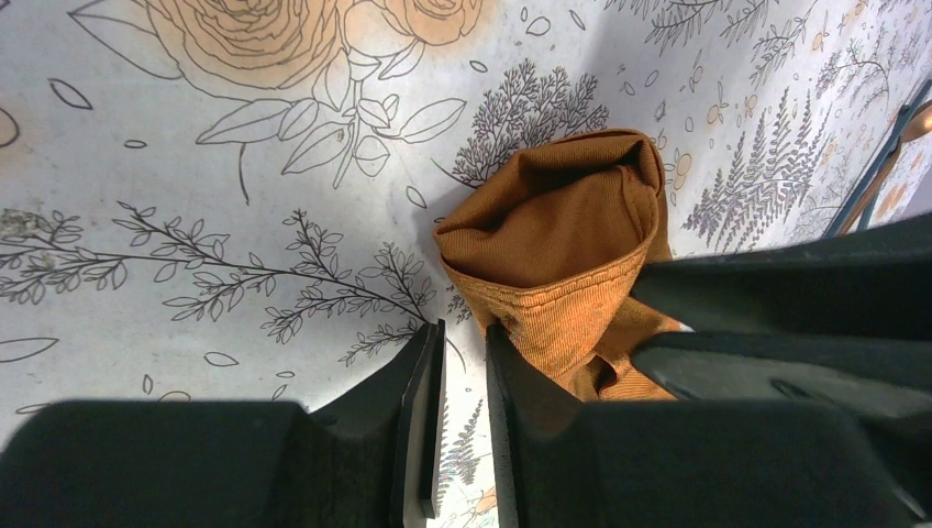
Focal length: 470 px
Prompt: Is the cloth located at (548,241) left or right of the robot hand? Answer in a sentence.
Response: The cloth located at (548,241) lies to the gripper's right.

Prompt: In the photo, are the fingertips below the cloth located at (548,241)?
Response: Yes.

